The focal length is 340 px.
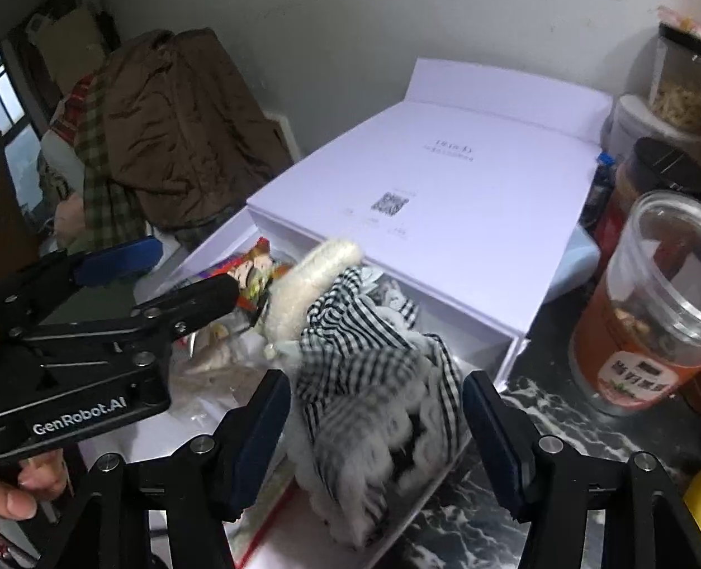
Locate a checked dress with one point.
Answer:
[378,382]

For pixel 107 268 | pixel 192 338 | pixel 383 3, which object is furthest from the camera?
pixel 383 3

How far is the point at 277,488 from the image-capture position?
169mm

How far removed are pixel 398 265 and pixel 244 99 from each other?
669mm

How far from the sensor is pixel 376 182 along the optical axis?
9.40 inches

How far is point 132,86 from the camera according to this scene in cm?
49.2

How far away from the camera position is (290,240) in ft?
0.812

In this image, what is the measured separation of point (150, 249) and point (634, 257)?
0.254 metres

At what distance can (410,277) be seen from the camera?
0.179 meters

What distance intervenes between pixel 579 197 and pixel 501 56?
8.11 inches

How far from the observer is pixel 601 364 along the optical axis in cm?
14.4

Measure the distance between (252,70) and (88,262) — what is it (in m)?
0.723

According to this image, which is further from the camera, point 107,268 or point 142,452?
point 142,452

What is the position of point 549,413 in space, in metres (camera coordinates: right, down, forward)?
(0.117, 0.078, 0.171)

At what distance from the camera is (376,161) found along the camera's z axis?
25.9 centimetres

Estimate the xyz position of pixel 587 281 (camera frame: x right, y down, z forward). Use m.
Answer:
(0.175, -0.002, 0.212)

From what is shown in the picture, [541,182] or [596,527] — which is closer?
[596,527]

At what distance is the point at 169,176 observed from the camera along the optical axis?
604 mm
